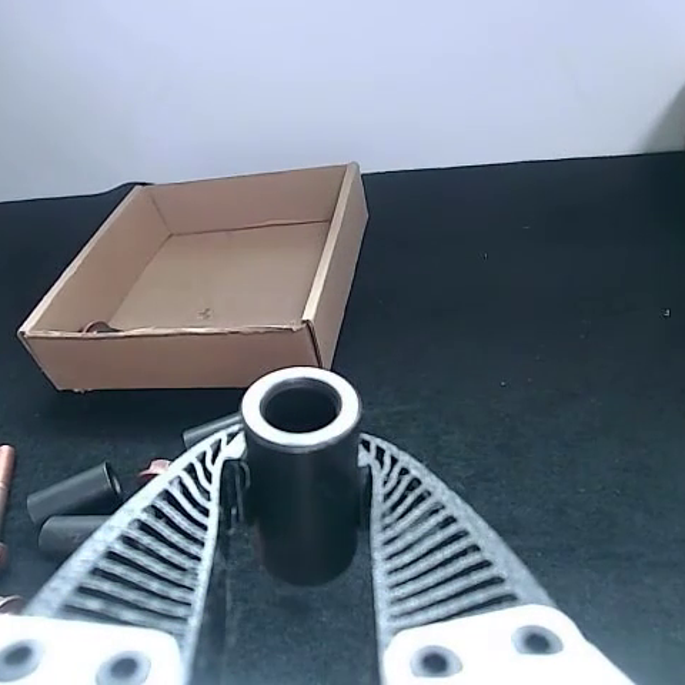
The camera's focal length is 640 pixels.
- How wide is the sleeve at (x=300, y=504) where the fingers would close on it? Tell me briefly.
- 2.0 cm, roughly.
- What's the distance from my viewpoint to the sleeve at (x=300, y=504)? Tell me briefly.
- About 10.9 cm from the camera.
